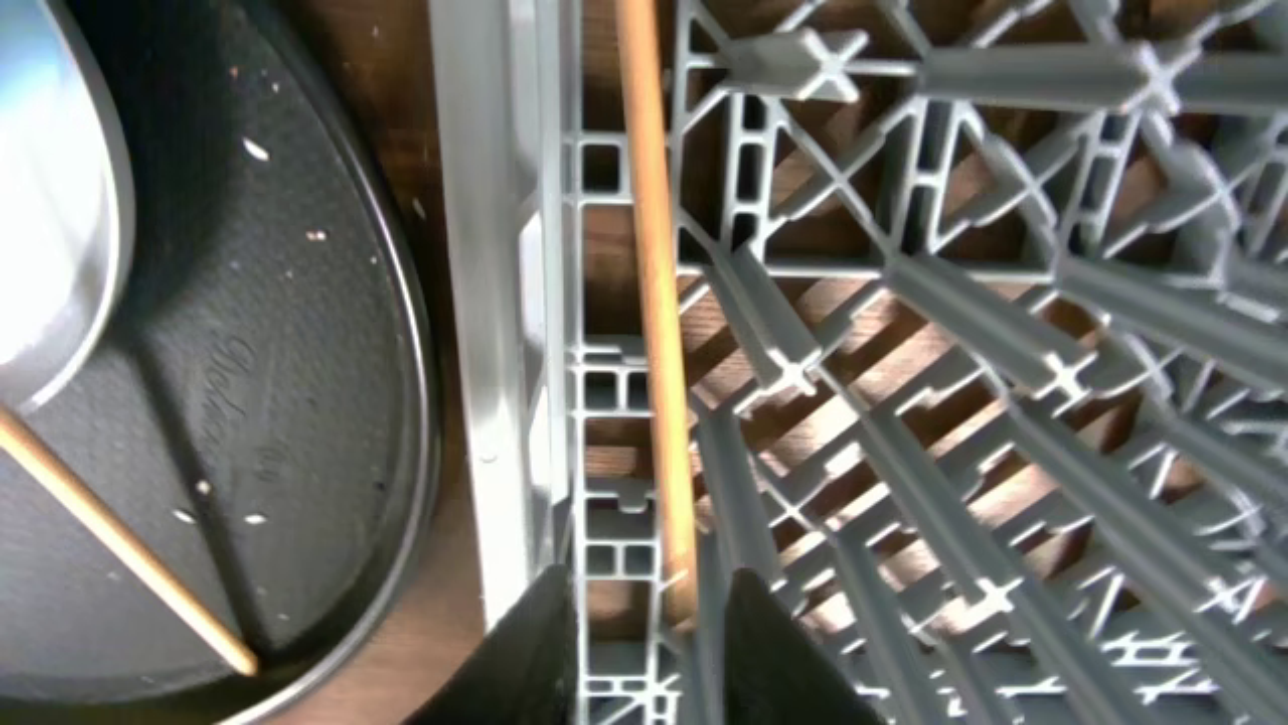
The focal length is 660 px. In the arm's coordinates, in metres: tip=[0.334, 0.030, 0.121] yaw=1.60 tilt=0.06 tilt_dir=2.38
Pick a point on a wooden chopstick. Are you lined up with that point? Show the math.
Wooden chopstick: at (37, 460)
Going straight down, the gripper lands at: (624, 320)
Gap right in the picture ~ -0.183 m
Gap up in the picture ~ -0.037 m
Picture right, in the arm's axes = (cos(yaw), sin(yaw)) = (cos(1.60), sin(1.60)) = (-0.029, 1.000)
Picture up, in the arm's axes = (-sin(yaw), cos(yaw)) = (-1.000, -0.029)
Move = gap right * picture right + gap up * picture up = -0.183 * (-0.029, 1.000) + (-0.037) * (-1.000, -0.029) = (0.042, -0.182) m
New position = tip + move = (0.334, 0.030) + (0.042, -0.182) = (0.376, -0.152) m
Distance to move = sqrt(0.042**2 + (-0.182)**2) = 0.187 m
Lined up (within 0.02 m)? 0.187 >= 0.02, so no
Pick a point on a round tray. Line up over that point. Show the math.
Round tray: at (244, 415)
Going straight down, the gripper lands at: (624, 320)
Gap right in the picture ~ -0.131 m
Gap up in the picture ~ -0.034 m
Picture right, in the arm's axes = (cos(yaw), sin(yaw)) = (cos(1.60), sin(1.60)) = (-0.029, 1.000)
Picture up, in the arm's axes = (-sin(yaw), cos(yaw)) = (-1.000, -0.029)
Move = gap right * picture right + gap up * picture up = -0.131 * (-0.029, 1.000) + (-0.034) * (-1.000, -0.029) = (0.038, -0.130) m
New position = tip + move = (0.334, 0.030) + (0.038, -0.130) = (0.372, -0.100) m
Distance to move = sqrt(0.038**2 + (-0.130)**2) = 0.135 m
Lined up already (within 0.02 m)? 0.135 >= 0.02, so no
